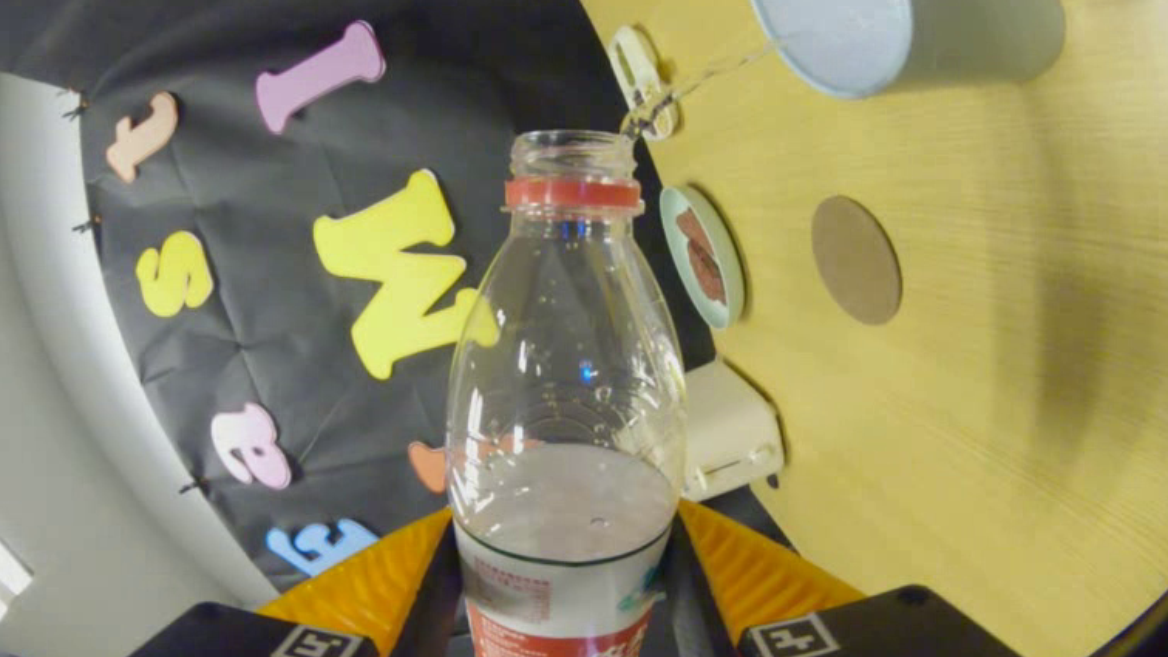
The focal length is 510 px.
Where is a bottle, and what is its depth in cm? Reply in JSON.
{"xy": [564, 424], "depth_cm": 9.5}
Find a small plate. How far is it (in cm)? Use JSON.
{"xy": [696, 231], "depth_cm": 58.1}
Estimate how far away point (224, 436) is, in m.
1.054
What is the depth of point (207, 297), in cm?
97.3
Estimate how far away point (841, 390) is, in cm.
40.1
